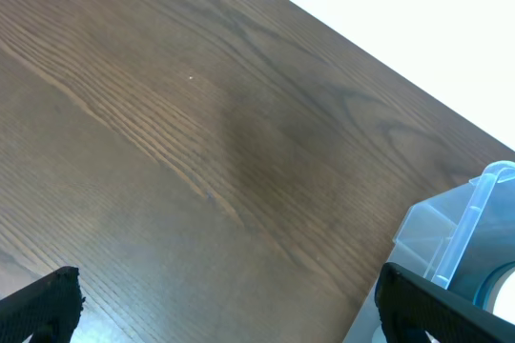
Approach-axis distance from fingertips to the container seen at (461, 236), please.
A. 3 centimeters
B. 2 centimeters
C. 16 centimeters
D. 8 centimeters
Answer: C
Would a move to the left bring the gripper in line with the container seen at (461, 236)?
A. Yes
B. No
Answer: B
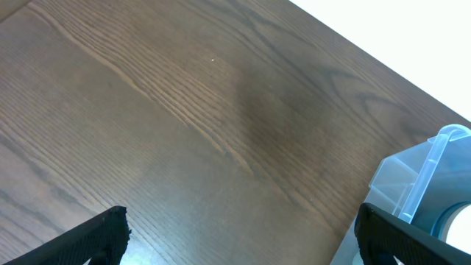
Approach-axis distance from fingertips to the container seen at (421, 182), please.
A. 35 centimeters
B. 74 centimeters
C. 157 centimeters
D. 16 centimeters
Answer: D
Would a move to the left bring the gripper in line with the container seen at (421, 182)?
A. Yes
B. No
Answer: B
